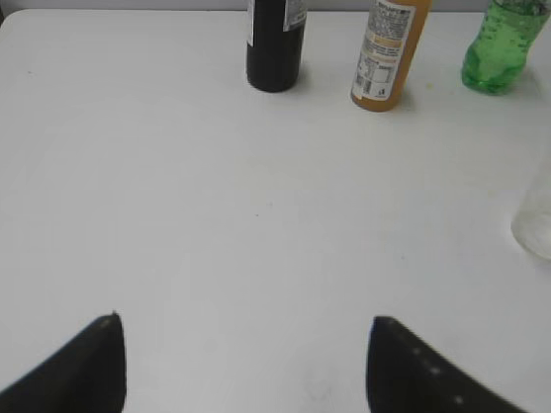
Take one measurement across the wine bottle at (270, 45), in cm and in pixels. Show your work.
Actual span ≈ 5.9 cm
Opposite edges: (246, 45), (301, 47)
Span in the image = √((301 − 246)² + (47 − 45)²) = 55 px
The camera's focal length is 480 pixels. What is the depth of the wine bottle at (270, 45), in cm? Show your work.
Depth = focal length × actual span / span in the image = 480 × 5.9 / 55 = 51.5 cm
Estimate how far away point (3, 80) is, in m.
0.555
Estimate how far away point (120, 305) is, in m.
0.375
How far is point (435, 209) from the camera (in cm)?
44.3
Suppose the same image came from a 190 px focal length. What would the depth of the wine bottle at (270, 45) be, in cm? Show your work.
Depth = focal length × actual span / span in the image = 190 × 5.9 / 55 = 20.4 cm
